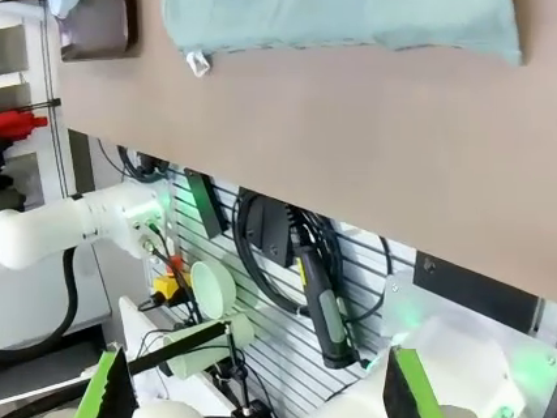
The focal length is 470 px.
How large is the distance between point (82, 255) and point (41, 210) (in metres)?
3.837

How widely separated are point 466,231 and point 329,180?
0.139 m

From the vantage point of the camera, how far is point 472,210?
1.015 feet

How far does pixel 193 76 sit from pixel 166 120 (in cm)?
10.7

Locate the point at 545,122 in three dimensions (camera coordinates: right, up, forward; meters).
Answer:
(0.163, 0.054, 0.253)

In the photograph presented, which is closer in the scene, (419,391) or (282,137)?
(419,391)

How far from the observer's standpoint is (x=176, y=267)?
38.90 inches

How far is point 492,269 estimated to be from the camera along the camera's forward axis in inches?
12.00

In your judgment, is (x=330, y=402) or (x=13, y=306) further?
(x=13, y=306)

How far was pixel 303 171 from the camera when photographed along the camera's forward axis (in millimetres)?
441

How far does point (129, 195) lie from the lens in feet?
3.336

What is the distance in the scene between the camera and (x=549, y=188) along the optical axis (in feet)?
0.856

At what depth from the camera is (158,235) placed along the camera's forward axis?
1001 millimetres

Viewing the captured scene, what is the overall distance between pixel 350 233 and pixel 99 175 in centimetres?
355.6

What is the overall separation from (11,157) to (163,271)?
11.833 feet

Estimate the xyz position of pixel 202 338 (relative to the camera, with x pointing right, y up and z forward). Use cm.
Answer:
(-12.5, -21.5, 75.6)

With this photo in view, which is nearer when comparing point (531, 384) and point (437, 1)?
point (437, 1)

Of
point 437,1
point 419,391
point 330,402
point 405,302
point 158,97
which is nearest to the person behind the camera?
point 419,391

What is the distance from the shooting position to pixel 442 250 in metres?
0.337

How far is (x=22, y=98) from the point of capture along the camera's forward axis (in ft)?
12.736

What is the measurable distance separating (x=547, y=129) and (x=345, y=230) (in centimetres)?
38.8

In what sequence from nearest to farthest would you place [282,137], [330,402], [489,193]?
1. [489,193]
2. [330,402]
3. [282,137]

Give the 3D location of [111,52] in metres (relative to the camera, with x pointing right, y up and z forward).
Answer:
(-0.270, 0.260, 0.715)
